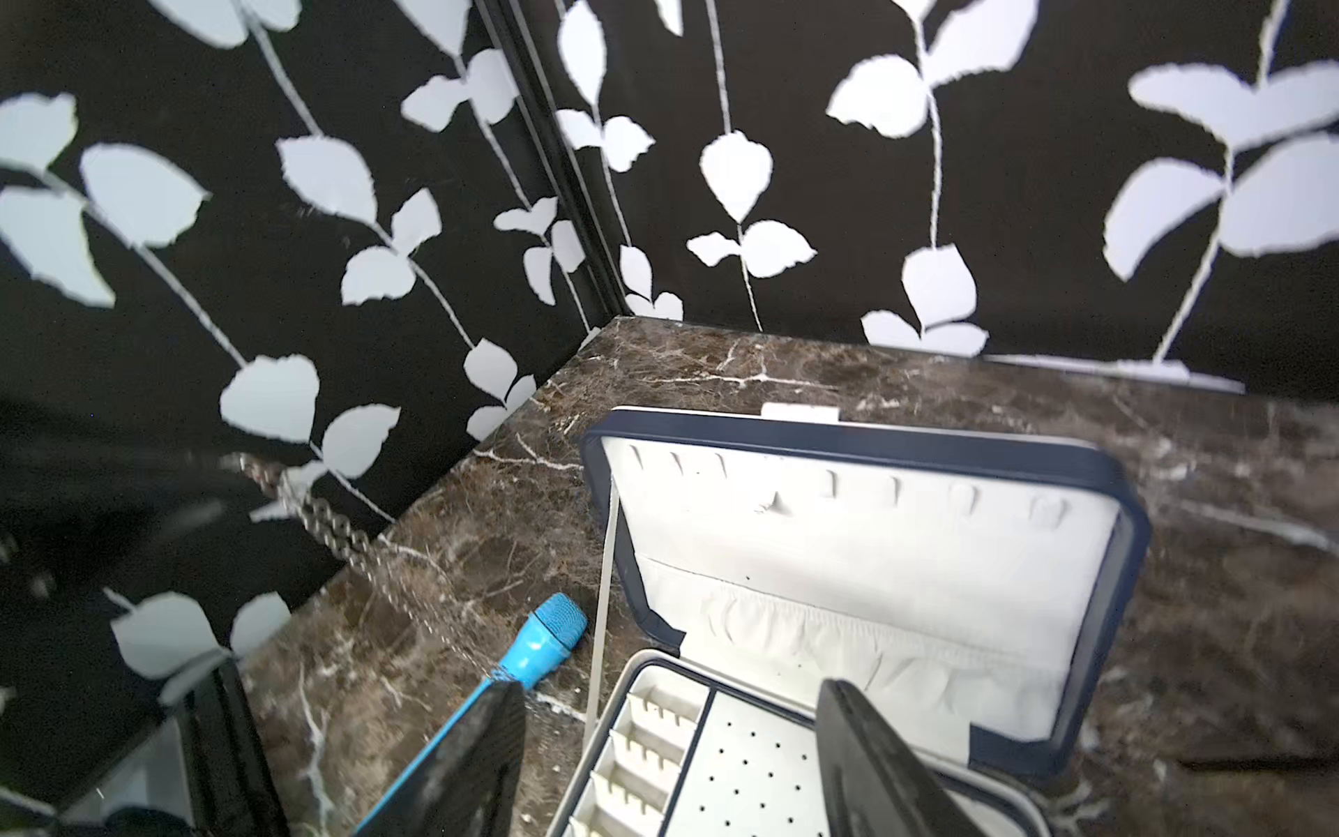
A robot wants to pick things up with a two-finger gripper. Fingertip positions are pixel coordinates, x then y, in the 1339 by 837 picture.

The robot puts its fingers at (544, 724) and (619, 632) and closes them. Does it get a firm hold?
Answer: No

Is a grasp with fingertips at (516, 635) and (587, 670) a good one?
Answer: Yes

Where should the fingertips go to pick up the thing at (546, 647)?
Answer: [[513, 682], [584, 601]]

